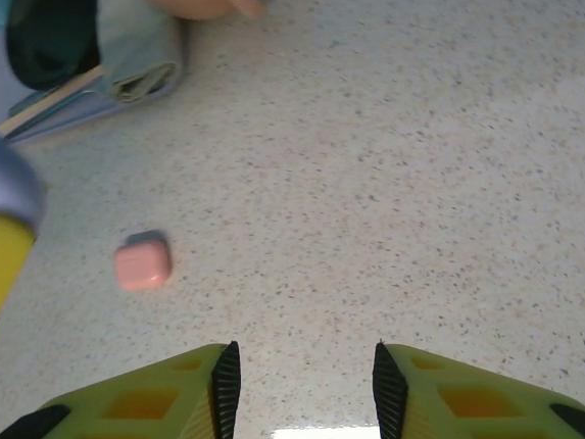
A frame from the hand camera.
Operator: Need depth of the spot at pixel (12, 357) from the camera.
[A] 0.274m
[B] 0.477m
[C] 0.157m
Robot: B
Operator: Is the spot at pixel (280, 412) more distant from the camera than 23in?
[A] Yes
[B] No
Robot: B
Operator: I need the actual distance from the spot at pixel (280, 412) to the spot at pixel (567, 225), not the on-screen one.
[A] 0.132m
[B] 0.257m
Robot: B
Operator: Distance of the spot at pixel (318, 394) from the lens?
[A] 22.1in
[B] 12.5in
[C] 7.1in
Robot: B
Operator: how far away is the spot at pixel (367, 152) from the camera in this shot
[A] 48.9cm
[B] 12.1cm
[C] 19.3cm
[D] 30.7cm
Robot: D
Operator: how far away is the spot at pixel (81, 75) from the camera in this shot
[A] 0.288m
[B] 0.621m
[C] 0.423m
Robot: C
